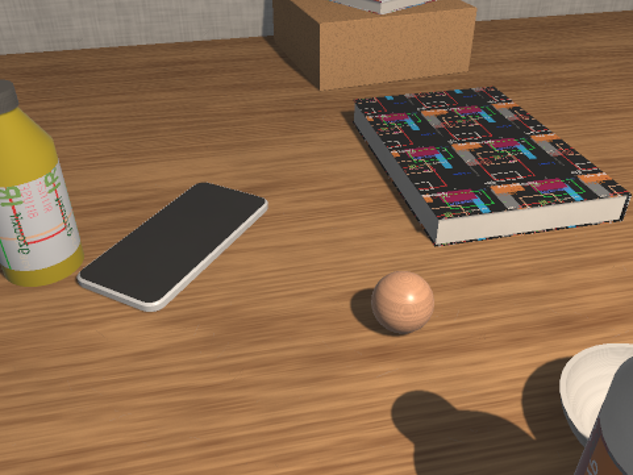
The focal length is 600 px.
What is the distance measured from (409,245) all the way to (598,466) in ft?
0.895

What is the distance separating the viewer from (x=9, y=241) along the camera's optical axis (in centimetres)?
41.9

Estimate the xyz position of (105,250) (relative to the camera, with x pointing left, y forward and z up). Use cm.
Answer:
(16.8, 47.9, -1.0)

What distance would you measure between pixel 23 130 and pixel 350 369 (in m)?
0.263

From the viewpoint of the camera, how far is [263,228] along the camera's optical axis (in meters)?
0.505

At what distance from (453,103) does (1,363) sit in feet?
1.624

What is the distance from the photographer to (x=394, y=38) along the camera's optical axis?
2.453 feet

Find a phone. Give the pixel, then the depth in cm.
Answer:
(173, 246), 47.0 cm

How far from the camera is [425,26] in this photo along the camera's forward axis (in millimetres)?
753

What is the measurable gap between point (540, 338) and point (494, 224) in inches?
4.57

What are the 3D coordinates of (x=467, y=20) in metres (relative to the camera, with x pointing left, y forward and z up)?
(-0.192, 0.767, 0.275)

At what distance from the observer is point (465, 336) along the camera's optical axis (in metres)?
0.401

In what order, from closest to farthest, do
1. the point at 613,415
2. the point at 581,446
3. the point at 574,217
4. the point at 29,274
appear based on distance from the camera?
the point at 613,415 < the point at 581,446 < the point at 29,274 < the point at 574,217

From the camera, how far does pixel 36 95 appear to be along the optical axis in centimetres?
74.8

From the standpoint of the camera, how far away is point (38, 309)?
42.2 centimetres

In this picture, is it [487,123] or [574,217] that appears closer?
[574,217]

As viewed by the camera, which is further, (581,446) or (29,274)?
(29,274)

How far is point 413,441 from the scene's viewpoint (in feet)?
1.095

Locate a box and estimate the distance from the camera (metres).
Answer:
[371, 38], 0.738 metres
